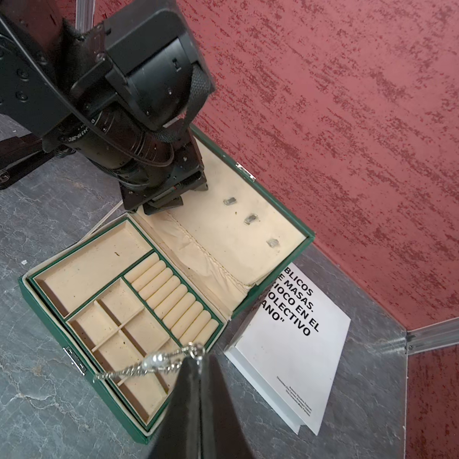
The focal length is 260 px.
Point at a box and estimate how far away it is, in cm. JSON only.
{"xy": [148, 287], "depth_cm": 36.8}
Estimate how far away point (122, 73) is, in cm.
17.7
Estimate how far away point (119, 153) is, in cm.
21.7
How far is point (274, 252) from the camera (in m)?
0.357
